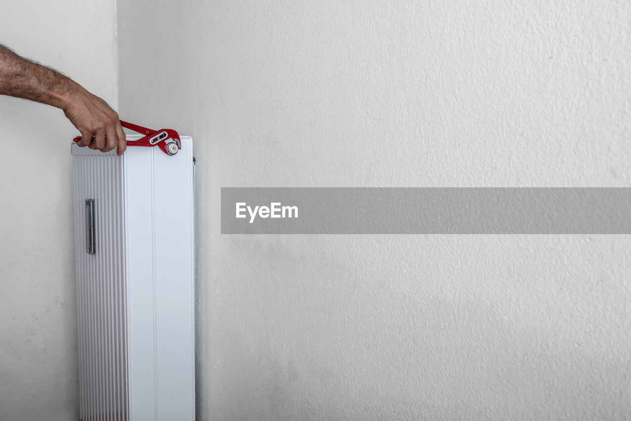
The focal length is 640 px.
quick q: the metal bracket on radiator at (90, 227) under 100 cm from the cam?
no
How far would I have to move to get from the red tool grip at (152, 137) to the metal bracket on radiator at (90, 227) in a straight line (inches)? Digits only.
11.1
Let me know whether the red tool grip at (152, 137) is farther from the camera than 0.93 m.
yes
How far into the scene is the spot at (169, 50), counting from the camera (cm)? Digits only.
161.7
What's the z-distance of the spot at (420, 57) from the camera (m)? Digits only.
0.983
